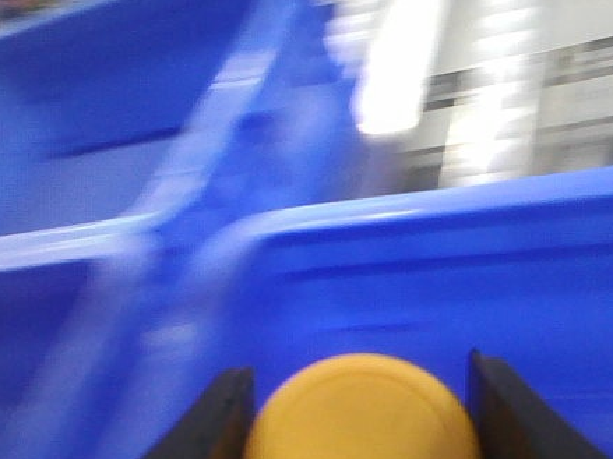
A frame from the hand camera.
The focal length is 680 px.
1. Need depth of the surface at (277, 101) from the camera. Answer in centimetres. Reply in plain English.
It's about 48.5 cm away.
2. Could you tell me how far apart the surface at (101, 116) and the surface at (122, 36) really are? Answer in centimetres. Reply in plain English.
I'd say 11.8 cm.
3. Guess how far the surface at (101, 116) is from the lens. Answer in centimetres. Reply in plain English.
Estimated at 76.1 cm.
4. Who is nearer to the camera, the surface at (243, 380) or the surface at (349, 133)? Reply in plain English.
The surface at (243, 380) is closer.
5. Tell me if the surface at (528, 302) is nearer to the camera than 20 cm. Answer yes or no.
no
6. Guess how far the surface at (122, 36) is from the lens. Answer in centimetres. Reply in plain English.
67.2 cm or so.
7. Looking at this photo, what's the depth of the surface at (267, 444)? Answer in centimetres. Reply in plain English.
I'd estimate 10.3 cm.
